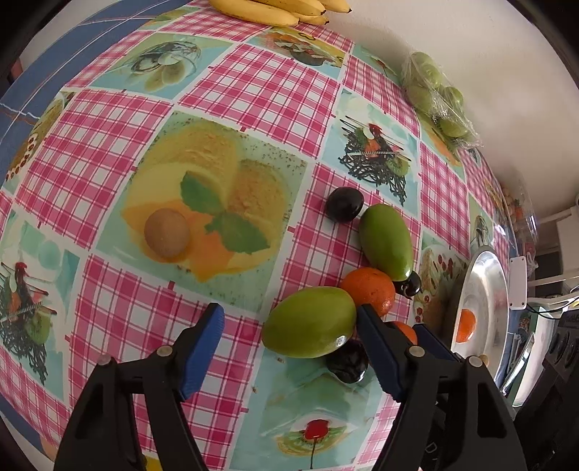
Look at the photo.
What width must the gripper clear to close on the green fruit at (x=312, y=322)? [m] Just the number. 0.049
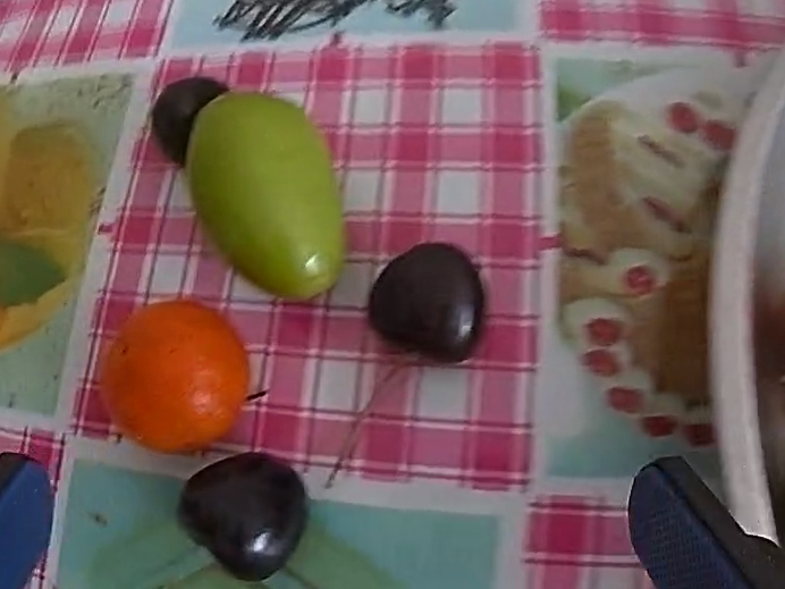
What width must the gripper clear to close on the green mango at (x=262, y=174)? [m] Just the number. 0.034
